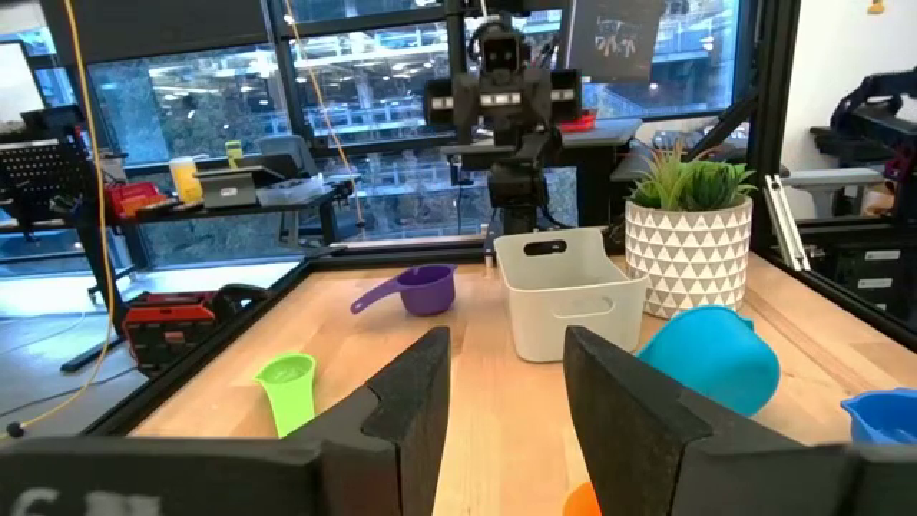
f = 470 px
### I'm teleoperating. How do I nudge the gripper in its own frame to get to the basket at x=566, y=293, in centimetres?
right by 8.4 / down by 11.6 / forward by 29.4

